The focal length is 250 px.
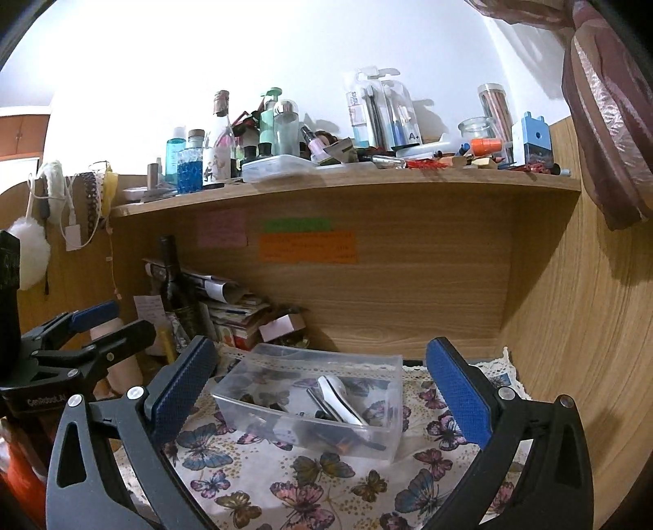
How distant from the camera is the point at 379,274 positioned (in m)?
0.477

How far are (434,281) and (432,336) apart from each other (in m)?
0.120

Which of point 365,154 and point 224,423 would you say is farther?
point 224,423

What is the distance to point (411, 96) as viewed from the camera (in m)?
0.386

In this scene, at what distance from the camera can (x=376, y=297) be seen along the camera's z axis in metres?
0.489

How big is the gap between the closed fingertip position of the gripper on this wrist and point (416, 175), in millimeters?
186

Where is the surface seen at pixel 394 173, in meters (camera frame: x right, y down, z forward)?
(0.073, -0.096, 0.229)

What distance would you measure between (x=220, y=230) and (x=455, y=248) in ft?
1.650

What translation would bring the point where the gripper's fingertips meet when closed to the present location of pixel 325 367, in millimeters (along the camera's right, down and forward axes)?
(9, 150, 329)

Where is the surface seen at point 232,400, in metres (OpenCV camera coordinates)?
(-0.117, 0.173, 0.288)

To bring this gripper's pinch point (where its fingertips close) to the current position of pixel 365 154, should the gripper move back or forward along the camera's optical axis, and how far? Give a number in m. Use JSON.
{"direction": "forward", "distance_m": 0.119}

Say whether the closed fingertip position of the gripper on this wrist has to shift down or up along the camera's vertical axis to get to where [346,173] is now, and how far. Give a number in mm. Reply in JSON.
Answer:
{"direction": "up", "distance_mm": 134}

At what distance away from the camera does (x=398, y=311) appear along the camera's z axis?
0.484 metres

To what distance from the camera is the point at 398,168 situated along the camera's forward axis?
0.748ft

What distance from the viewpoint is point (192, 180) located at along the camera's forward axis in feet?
1.100

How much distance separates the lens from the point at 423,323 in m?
0.475

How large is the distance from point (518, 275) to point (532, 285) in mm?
58

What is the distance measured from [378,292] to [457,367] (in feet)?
1.345

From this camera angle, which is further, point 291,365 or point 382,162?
point 291,365

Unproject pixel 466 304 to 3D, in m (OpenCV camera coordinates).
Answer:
(0.290, 0.069, 0.439)

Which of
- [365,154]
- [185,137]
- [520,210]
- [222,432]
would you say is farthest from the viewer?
[185,137]

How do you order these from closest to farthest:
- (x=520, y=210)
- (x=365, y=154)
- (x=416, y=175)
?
(x=416, y=175) < (x=365, y=154) < (x=520, y=210)

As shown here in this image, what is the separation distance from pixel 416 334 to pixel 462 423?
1.471 ft

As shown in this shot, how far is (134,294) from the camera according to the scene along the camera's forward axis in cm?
44.4

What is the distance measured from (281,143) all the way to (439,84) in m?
0.347

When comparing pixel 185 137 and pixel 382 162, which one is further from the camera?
pixel 185 137

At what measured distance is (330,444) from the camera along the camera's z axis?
0.870ft
